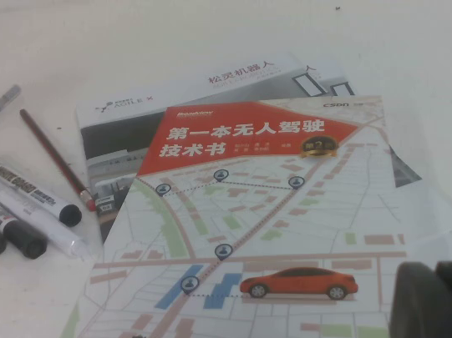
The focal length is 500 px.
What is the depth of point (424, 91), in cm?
42.6
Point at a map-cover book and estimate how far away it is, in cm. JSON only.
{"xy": [241, 281], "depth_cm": 27.9}
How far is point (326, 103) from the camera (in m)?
0.400
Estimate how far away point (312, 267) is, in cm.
27.9
